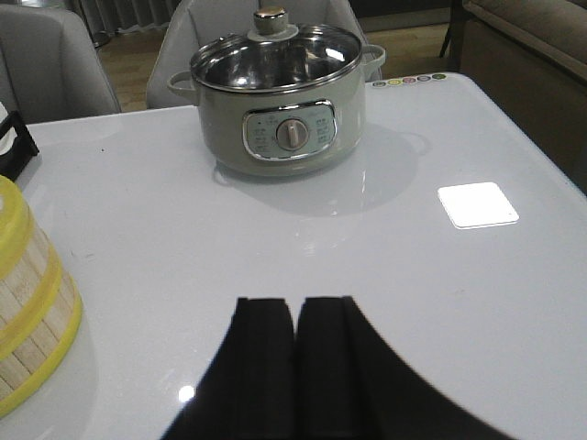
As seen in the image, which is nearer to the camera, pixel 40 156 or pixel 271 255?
pixel 271 255

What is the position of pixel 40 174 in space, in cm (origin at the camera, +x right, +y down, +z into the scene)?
(-38.8, -5.4, 70.9)

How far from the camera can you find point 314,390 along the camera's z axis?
0.279 feet

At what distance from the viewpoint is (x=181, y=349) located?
0.435 m

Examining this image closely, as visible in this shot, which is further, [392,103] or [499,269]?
[392,103]

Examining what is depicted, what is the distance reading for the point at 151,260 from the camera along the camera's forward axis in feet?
1.758

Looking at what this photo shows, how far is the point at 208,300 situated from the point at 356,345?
0.405m

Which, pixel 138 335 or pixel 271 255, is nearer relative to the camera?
pixel 138 335

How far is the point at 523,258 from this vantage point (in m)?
0.484

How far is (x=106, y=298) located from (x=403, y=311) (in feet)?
1.031

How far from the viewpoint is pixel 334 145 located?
0.598m

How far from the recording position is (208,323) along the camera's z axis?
45.6 centimetres

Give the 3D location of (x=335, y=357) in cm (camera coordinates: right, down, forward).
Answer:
(0.9, 3.0, 9.3)

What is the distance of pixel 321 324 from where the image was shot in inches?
4.03

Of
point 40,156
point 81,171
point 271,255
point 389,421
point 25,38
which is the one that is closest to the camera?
point 389,421

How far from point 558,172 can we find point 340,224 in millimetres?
299

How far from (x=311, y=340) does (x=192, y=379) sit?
0.350 meters

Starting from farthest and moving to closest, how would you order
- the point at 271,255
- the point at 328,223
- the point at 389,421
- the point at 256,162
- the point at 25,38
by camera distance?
the point at 25,38 → the point at 256,162 → the point at 328,223 → the point at 271,255 → the point at 389,421

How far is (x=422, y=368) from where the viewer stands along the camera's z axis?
39.3 centimetres

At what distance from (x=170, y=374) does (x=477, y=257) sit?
335mm

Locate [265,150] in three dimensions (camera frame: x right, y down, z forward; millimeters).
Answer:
(-32, -75, 577)

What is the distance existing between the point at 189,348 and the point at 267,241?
0.158 meters

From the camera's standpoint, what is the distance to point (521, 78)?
1.336 m
